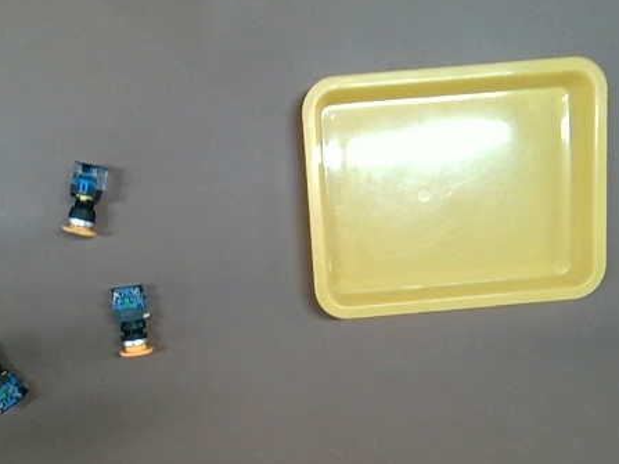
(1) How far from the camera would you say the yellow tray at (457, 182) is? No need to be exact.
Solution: 61 cm
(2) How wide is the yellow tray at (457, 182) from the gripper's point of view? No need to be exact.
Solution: 33 cm
